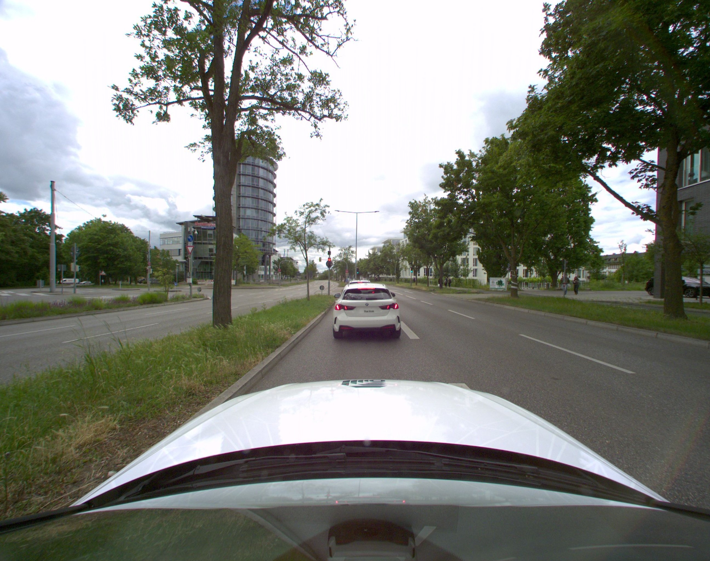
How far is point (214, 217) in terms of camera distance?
21.2 ft

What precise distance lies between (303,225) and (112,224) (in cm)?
5392

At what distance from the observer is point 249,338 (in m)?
5.66

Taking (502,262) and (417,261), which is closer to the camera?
(502,262)

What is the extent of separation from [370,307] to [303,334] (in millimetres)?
2069

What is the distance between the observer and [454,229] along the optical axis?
63.4 ft

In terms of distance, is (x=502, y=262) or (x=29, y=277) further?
(x=29, y=277)

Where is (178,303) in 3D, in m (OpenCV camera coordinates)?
(-13.49, 1.77, 19.72)

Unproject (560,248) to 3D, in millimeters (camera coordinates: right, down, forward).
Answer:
(22827, -3412, 30244)

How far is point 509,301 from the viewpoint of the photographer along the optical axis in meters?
14.7

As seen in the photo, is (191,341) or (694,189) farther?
(694,189)

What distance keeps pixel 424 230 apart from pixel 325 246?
678 inches

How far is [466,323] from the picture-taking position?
9.18m

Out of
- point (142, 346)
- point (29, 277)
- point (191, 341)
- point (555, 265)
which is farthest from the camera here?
point (29, 277)

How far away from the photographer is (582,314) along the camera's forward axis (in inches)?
377

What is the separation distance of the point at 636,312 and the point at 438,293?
56.9 feet

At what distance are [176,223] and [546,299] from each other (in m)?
93.9

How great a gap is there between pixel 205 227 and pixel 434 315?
67.7 m

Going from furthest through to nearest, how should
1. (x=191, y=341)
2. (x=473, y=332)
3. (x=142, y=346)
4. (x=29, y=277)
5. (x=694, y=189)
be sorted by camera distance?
(x=29, y=277) → (x=694, y=189) → (x=473, y=332) → (x=191, y=341) → (x=142, y=346)

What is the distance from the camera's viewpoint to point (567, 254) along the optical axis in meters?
30.9

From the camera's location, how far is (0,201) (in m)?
21.7

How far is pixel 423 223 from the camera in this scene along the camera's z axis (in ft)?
104

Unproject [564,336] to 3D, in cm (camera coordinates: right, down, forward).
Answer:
(534, 148, 693)
